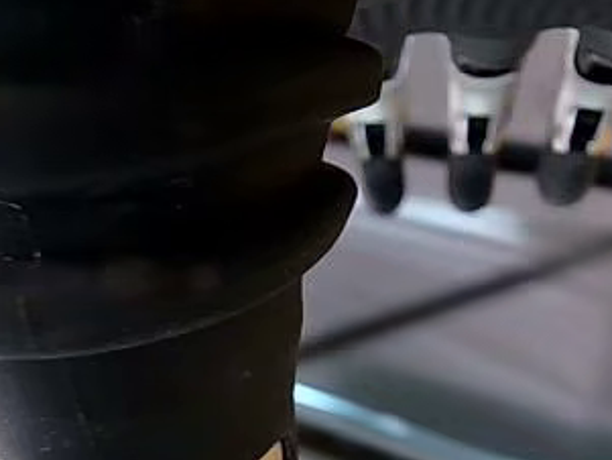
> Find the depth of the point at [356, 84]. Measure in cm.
7.1
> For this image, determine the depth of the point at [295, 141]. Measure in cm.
6.9
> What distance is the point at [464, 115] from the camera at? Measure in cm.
16.0
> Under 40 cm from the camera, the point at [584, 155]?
yes
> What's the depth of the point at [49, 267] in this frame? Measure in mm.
67
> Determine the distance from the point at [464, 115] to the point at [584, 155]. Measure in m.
0.037
